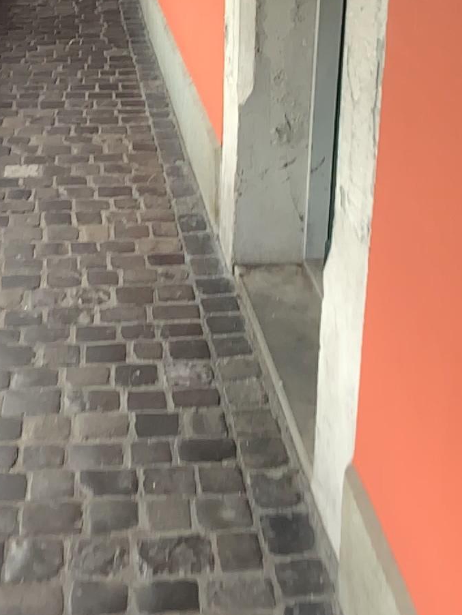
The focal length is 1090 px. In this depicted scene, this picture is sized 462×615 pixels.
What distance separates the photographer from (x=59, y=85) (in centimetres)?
415

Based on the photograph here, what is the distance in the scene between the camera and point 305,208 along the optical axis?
2.70 meters

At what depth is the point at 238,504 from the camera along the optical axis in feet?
6.79

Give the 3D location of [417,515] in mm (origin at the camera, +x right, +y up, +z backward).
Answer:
(239, -264, -1463)

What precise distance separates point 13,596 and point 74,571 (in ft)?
0.37

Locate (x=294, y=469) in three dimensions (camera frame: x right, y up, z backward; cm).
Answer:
(12, -31, -215)

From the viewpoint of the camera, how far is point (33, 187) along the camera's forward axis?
10.8 feet

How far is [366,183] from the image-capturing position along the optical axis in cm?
165

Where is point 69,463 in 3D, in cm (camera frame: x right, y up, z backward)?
(-31, -30, -215)

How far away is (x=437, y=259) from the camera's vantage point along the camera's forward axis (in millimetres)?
1298

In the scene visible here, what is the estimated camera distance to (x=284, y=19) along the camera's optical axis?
98.1 inches

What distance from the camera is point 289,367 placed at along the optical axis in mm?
2458

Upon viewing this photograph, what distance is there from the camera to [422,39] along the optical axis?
1285mm

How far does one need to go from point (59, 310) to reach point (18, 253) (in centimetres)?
33
